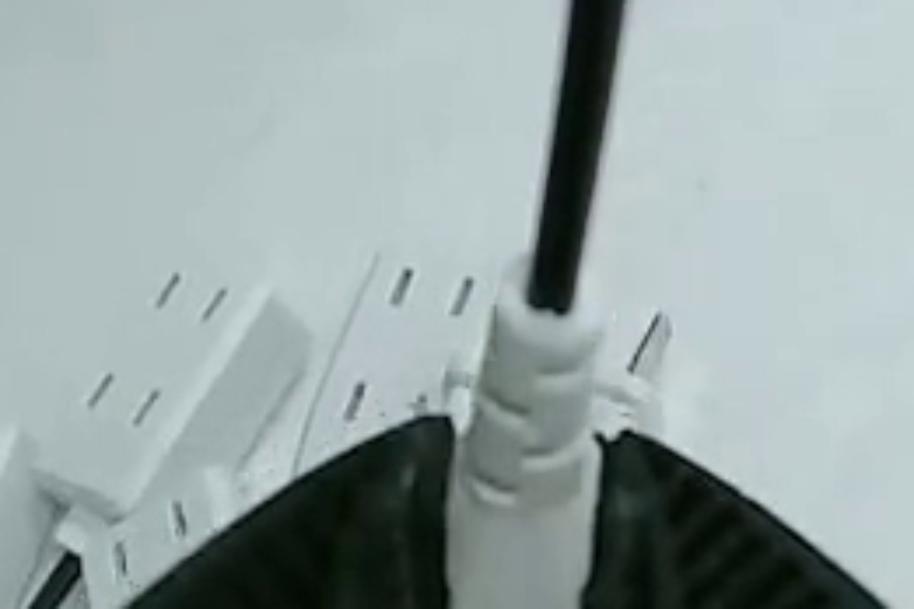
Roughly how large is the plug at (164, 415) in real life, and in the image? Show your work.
True span ≈ 4.9 cm
Edges: (87, 509), (268, 291)
Apparent span = sqrt((268 - 87)^2 + (509 - 291)^2) = 283 px
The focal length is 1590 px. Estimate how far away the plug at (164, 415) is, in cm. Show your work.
Depth = focal length * true span / apparent span = 1590 * 4.9 / 283 = 27.5 cm
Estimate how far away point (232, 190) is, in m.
0.333
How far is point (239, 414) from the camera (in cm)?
28.7
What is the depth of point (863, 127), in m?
0.291
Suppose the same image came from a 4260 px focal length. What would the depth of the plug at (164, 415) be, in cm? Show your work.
Depth = focal length * true span / apparent span = 4260 * 4.9 / 283 = 73.8 cm
